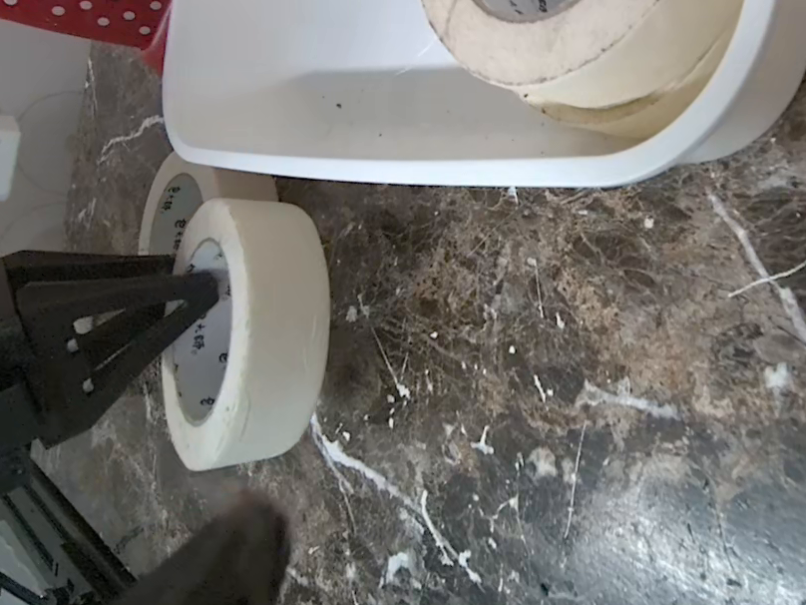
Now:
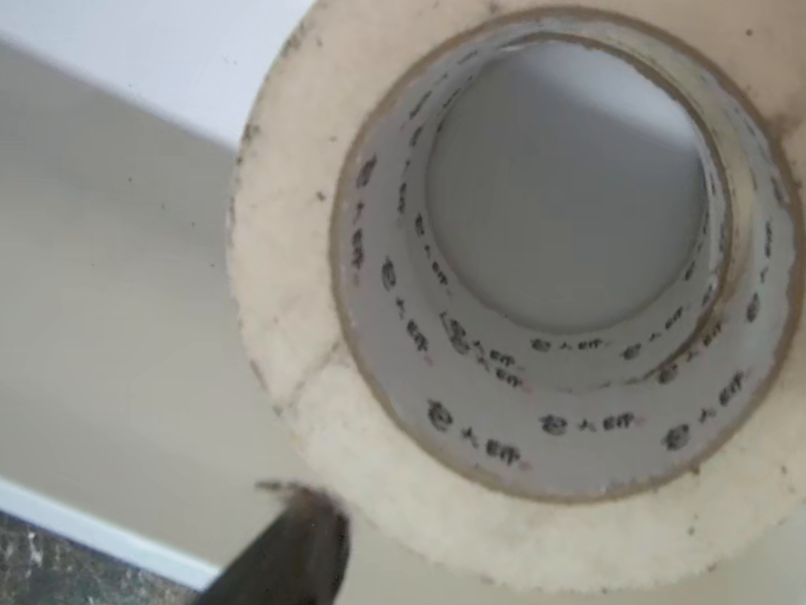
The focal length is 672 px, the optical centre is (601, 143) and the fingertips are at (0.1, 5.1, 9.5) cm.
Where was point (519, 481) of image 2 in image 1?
[548, 12]
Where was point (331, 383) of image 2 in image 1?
[459, 10]
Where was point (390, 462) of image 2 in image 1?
[488, 36]
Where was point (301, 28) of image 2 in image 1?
out of view
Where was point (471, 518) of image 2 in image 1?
[528, 44]
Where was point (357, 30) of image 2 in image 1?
out of view
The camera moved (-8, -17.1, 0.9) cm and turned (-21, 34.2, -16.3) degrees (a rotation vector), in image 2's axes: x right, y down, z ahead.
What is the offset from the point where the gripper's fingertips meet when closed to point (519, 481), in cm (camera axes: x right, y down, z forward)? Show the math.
In image 1: (548, 12)
Lens distortion: small
With the camera's turn undone = (548, 12) rotated by (21, -34.2, 16.3) degrees = (116, -459)
Shift in y = -459 - 481 = -940 px
Pixels from centre = -459 - 143 = -602 px
Depth = (focal length · move down - pixels from centre · move ahead) / shift = (672 · (-17.1) - (-602) · 0.9) / (-940) = (-11491.2 - (-541.8)) / (-940) = -10949.4 / (-940) = 11.6 cm
Right of the camera ≈ -1.4 cm
Down from the camera ≈ 5.5 cm
From the fingertips = (right, down, depth) - fingertips = (-1.4, 5.5, 11.6) - (0.1, 5.1, 9.5) = (-1.5, 0.4, 2.1) cm
Is that point where the fingertips would close? no
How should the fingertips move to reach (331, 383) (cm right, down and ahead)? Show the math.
In image 1: (459, 10)
Lens distortion: small
With the camera's turn undone = (459, 10) rotated by (21, -34.2, 16.3) degrees = (-67, -566)
Shift in y = -566 - 383 = -949 px
Pixels from centre = -566 - 143 = -709 px
Depth = (focal length · move down - pixels from centre · move ahead) / shift = (672 · (-17.1) - (-709) · 0.9) / (-949) = (-11491.2 - (-638.1)) / (-949) = -10853.1 / (-949) = 11.4 cm
Right of the camera ≈ -4.6 cm
Down from the camera ≈ 3.8 cm
From the fingertips = (right, down, depth) - fingertips = (-4.6, 3.8, 11.4) - (0.1, 5.1, 9.5) = (-4.7, -1.3, 1.9) cm
Is that point where the fingertips would close? no
